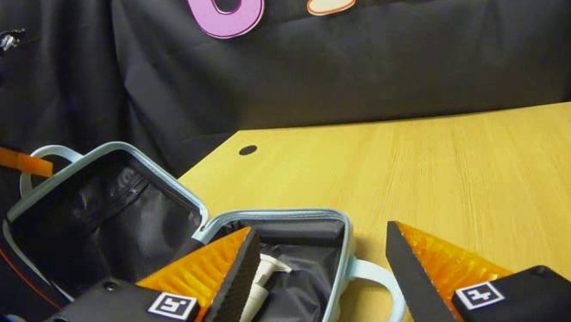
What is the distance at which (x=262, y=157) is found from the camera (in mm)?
723

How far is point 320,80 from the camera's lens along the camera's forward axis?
2.249 feet

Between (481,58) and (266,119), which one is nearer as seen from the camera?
(481,58)

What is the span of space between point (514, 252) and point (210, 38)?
2.878ft

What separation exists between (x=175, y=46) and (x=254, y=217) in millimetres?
678

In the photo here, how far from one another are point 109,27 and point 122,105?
333 mm

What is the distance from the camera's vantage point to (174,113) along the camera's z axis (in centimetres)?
91.4

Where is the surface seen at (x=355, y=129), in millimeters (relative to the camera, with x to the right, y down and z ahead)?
(187, -91, 712)

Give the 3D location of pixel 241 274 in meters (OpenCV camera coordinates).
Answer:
(-0.021, 0.061, 0.119)

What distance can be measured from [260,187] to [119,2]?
2.988 ft

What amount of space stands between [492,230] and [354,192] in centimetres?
26.1

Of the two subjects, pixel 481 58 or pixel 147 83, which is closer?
pixel 481 58

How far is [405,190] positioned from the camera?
45.1 centimetres

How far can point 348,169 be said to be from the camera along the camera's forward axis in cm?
56.7

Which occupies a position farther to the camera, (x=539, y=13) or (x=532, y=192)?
(x=539, y=13)

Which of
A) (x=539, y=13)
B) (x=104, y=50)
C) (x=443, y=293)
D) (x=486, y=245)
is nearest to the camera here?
(x=443, y=293)

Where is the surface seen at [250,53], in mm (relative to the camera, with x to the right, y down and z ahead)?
(-102, -330, 698)

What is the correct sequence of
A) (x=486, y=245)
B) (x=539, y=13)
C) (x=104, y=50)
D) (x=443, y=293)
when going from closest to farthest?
(x=443, y=293) < (x=486, y=245) < (x=539, y=13) < (x=104, y=50)

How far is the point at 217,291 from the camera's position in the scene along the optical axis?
98 mm

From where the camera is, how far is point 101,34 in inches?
27.95

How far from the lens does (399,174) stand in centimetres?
49.6

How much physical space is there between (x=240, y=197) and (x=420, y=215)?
362 millimetres

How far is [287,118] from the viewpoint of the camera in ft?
2.63
